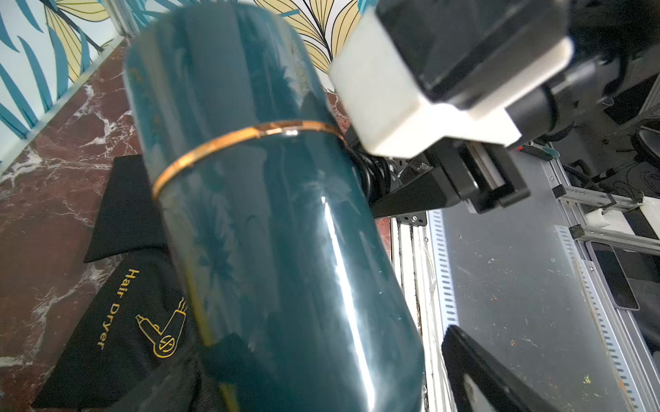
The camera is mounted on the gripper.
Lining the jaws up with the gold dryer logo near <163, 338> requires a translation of 216 mm left and 192 mm down.
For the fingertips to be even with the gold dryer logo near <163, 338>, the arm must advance 132 mm.
